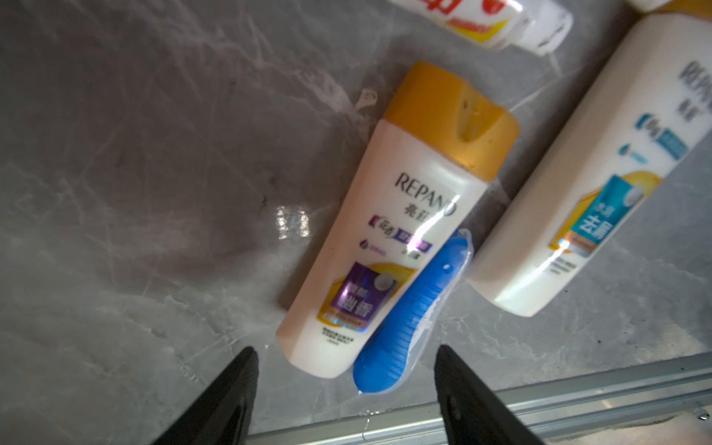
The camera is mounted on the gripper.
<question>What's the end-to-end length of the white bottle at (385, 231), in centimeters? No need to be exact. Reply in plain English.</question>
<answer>Along its longest axis, the white bottle at (385, 231) measures 12 cm.</answer>
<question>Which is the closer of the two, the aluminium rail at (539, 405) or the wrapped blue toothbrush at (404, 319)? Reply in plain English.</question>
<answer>In the depth comparison of the aluminium rail at (539, 405) and the wrapped blue toothbrush at (404, 319), the closer one is the wrapped blue toothbrush.</answer>
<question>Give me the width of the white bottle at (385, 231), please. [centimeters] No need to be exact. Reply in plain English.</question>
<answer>The white bottle at (385, 231) is approximately 4 cm in width.</answer>
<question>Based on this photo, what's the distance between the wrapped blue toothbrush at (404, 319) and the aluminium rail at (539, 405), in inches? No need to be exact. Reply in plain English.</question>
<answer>The wrapped blue toothbrush at (404, 319) and the aluminium rail at (539, 405) sit about 7 in from each other.</answer>
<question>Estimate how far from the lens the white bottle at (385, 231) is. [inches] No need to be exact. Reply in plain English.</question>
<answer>The distance from the camera to the white bottle at (385, 231) is 3 in.</answer>
